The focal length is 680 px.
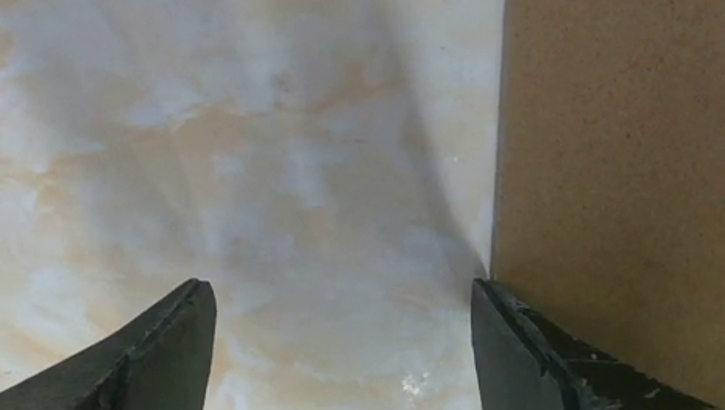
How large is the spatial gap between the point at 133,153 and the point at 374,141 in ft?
0.174

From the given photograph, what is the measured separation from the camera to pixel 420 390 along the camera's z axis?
0.550 feet

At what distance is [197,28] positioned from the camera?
0.130 metres

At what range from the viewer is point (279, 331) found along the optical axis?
0.164m

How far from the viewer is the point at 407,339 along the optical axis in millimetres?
160

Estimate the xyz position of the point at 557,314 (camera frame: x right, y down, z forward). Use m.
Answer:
(0.043, 0.024, 0.149)

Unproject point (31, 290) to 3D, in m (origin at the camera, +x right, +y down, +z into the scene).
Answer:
(-0.084, 0.022, 0.168)

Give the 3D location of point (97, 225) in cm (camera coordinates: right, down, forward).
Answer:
(-6.2, 0.5, 15.6)

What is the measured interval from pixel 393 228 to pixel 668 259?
0.184 ft

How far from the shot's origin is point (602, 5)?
11.6 centimetres

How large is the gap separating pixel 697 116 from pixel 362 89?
0.061 meters

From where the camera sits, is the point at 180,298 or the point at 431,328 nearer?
the point at 180,298

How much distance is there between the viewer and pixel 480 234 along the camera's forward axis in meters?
0.144

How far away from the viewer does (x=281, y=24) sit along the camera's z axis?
0.127 metres

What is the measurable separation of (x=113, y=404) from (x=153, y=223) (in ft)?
0.236

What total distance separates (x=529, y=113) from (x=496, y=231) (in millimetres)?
27

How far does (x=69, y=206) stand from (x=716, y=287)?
14.2cm

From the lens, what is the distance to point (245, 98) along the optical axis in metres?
0.136

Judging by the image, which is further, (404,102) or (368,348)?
(368,348)

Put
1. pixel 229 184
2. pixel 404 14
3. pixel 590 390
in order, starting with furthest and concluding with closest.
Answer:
pixel 229 184, pixel 404 14, pixel 590 390

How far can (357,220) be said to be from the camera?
146 mm

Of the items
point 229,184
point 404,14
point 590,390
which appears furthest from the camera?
point 229,184

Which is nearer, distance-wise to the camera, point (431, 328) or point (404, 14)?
point (404, 14)
